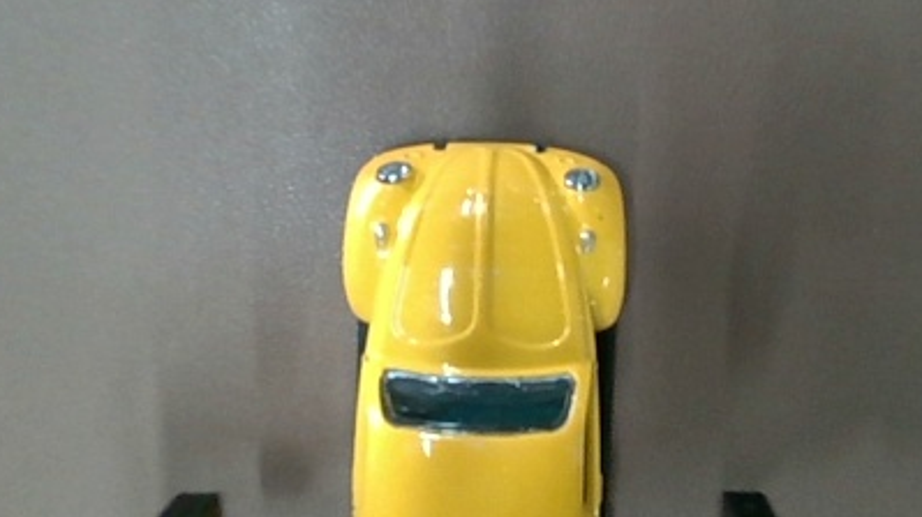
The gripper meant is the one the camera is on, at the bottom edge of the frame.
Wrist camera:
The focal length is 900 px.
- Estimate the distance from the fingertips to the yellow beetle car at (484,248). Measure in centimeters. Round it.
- 6 cm
